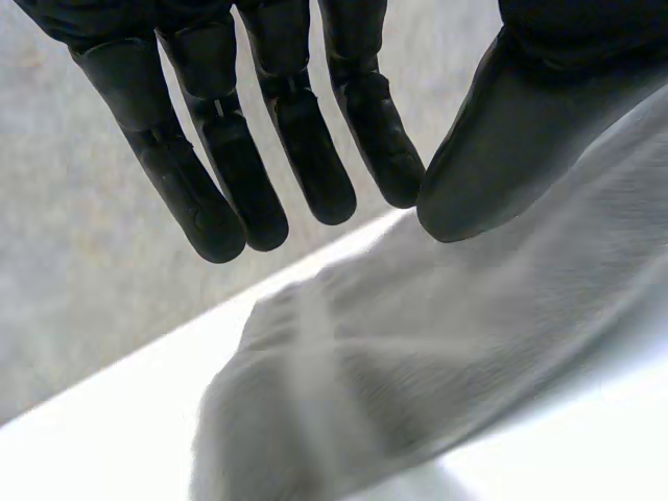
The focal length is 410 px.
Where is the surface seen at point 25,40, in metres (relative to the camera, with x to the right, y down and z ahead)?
(-0.399, -0.276, 0.524)

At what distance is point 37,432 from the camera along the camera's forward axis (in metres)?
0.486

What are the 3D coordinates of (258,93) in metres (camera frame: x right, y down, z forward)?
(-0.120, -0.251, 0.639)

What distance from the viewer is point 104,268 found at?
588 mm

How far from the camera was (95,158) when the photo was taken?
22.35 inches

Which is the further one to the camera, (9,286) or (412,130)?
(412,130)

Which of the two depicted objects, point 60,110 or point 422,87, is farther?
point 422,87

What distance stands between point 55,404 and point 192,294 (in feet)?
0.744

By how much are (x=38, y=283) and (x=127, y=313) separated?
4.78 inches

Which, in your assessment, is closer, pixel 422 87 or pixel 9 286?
pixel 9 286

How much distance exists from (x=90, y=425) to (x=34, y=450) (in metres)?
0.067

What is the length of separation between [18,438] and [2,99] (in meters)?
0.426

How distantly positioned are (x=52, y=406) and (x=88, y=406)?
0.100 metres

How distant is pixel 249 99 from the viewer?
636 millimetres

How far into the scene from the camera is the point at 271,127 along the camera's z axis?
0.652 m

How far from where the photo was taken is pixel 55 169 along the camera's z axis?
552mm

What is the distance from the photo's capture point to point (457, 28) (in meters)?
0.757

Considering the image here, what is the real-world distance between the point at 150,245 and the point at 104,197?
0.298ft

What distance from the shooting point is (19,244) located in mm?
547

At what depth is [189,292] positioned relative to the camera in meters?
0.634

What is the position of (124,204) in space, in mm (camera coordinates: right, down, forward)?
(-303, -72, 588)
